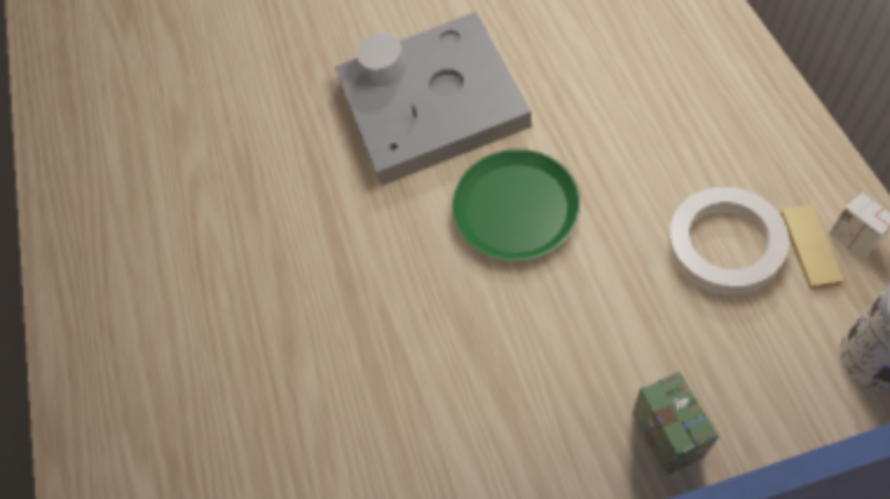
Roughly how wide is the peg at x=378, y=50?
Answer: Approx. 5.3 cm
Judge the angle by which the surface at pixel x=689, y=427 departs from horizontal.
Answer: Approx. 0 deg
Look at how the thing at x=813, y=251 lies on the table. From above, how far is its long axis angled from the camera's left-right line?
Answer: Approx. 83 deg
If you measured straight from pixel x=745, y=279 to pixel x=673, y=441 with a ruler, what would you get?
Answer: Approx. 20.4 cm
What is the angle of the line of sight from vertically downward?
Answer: Approx. 26 deg
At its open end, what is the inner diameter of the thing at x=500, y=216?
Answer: Approx. 13.4 cm
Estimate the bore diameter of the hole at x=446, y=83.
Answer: Approx. 4.2 cm
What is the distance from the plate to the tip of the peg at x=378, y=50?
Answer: Approx. 3.5 cm
